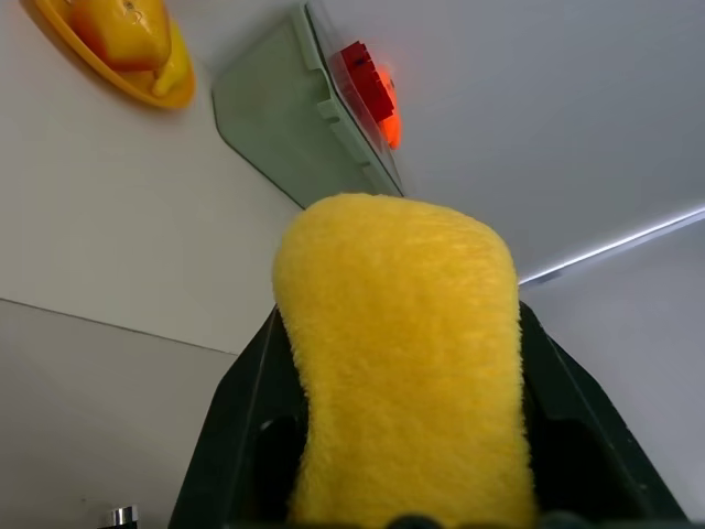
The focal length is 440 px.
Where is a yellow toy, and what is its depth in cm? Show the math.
Position in the image: (394, 289)
Endpoints: (299, 371), (519, 355)
Apparent size = √((519 - 299)² + (371 - 355)²) = 221 px
True size ≈ 3.3 cm
Depth = focal length · true size / apparent size = 440 · 3.3 / 221 = 6.6 cm
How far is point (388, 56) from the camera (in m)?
0.624
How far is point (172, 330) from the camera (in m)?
0.312
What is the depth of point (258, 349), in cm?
7.3
